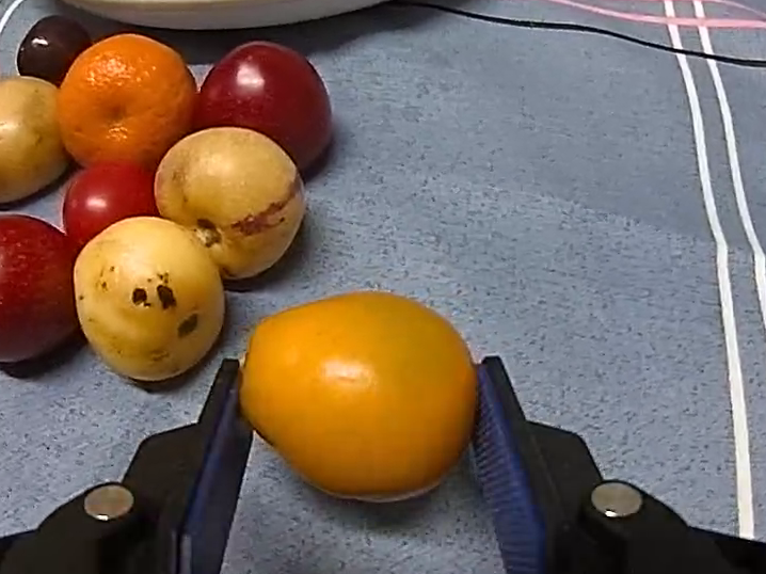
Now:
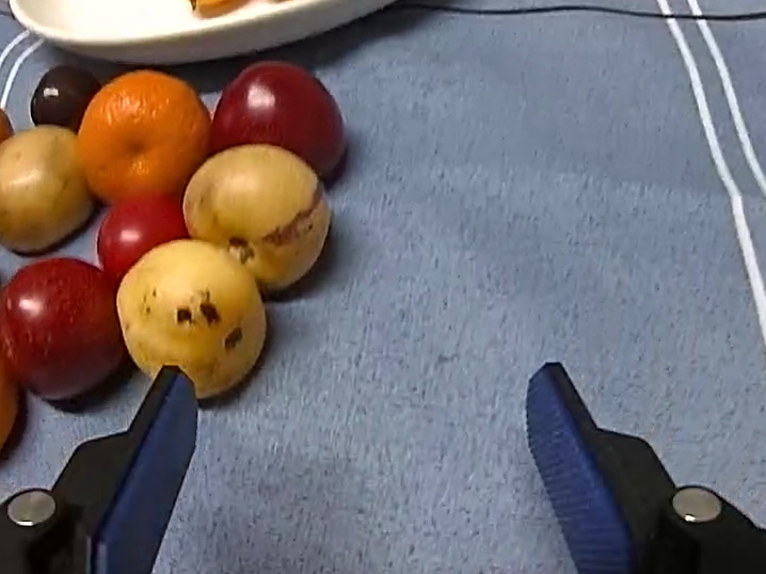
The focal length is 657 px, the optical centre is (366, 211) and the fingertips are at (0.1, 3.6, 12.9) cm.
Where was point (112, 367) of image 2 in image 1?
[61, 337]
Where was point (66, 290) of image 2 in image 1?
[24, 252]
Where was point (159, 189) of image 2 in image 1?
[134, 158]
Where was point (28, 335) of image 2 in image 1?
out of view
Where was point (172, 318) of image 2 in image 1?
[127, 297]
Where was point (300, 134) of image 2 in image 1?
[284, 122]
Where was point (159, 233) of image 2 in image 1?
[127, 204]
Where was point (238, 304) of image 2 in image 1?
[197, 290]
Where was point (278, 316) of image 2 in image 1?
[238, 307]
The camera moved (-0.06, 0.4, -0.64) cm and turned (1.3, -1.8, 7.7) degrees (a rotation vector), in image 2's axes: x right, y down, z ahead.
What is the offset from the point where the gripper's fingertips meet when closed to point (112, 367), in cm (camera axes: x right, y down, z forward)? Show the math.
In image 1: (61, 337)
Lens distortion: too large to triangulate
Depth by eye ≈ 16.1 cm
Right of the camera ≈ -6.7 cm
Down from the camera ≈ 4.1 cm
Offset = (right, down, depth) − fingertips = (-6.7, 4.1, 16.1) − (0.1, 3.6, 12.9) = (-6.8, 0.5, 3.2) cm
Between the fingers? no
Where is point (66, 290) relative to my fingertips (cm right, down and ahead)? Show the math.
In image 1: (24, 252)
Lens distortion: significant, but it mostly cancels in the depth
With the camera's turn undone = (24, 252) rotated by (-1.3, 1.8, -7.7) degrees = (58, 310)
Shift in y = 310 − 290 = 20 px
Pixels from centre = 310 − 211 = 99 px
Depth = (focal length × move down − pixels from centre × move ahead) / shift = (657 × 0.4 − 99 × (-0.64)) / 20 = (262.8 − (-63.36)) / 20 = 326.16 / 20 = 16.3 cm
Right of the camera ≈ -8.1 cm
Down from the camera ≈ 2.1 cm
Offset = (right, down, depth) − fingertips = (-8.1, 2.1, 16.3) − (0.1, 3.6, 12.9) = (-8.2, -1.5, 3.4) cm
Between the fingers? no
